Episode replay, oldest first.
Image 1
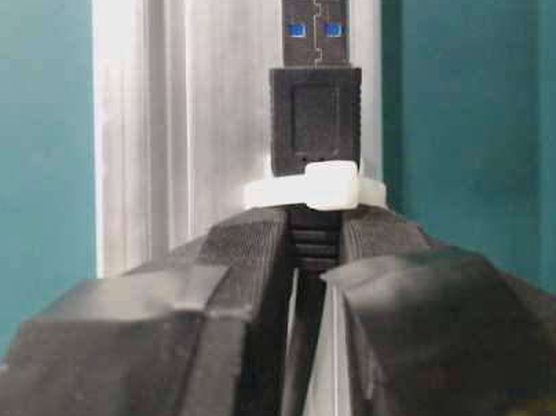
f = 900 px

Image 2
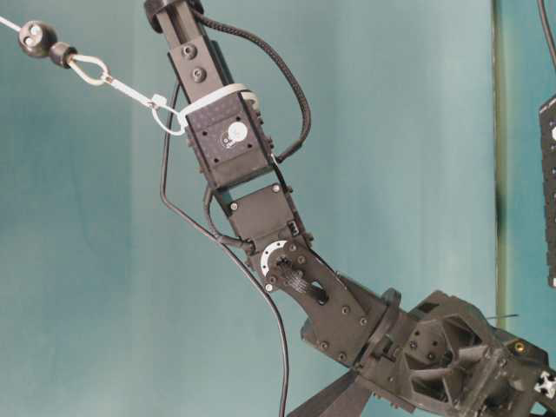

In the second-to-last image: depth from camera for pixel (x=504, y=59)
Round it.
~22cm
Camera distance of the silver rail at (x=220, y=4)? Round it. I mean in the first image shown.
~20cm
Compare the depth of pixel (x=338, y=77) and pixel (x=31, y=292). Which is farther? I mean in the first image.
Pixel (x=31, y=292)
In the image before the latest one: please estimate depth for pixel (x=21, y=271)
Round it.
~21cm
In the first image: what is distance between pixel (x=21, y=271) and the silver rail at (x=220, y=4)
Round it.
~8cm
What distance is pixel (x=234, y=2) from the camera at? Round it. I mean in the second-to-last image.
~20cm
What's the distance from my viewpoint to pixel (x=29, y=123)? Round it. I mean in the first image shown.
~21cm
